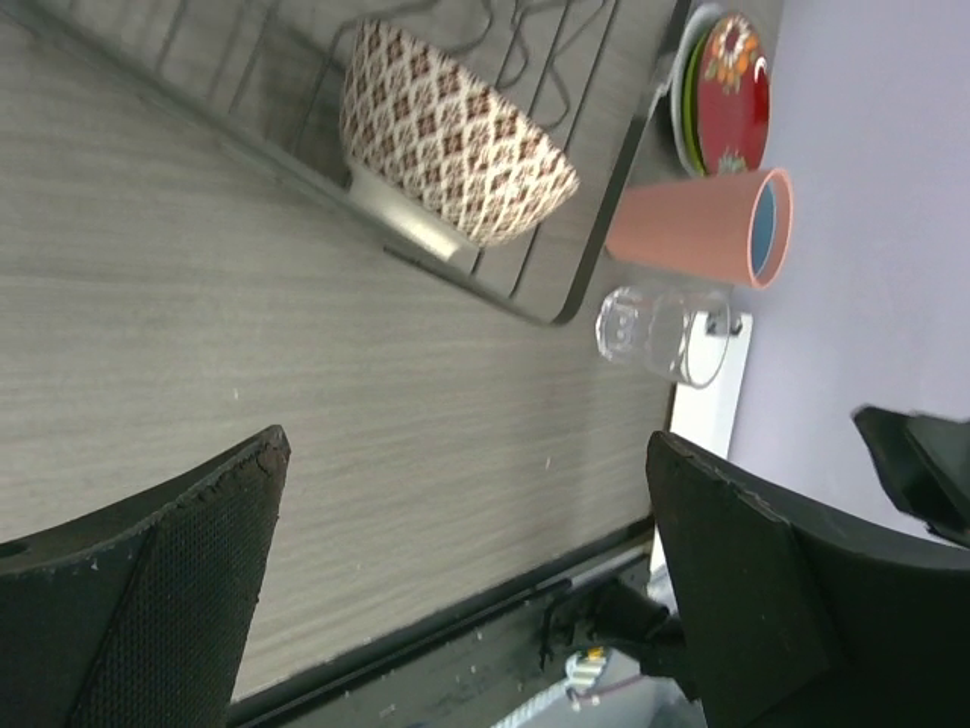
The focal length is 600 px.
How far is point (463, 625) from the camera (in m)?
0.474
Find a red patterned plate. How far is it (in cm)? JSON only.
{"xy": [732, 79], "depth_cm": 56.0}
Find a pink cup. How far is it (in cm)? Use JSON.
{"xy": [719, 228], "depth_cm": 41.8}
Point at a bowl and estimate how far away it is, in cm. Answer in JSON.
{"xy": [449, 163], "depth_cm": 22.3}
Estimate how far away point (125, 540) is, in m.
0.079
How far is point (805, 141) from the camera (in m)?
0.771
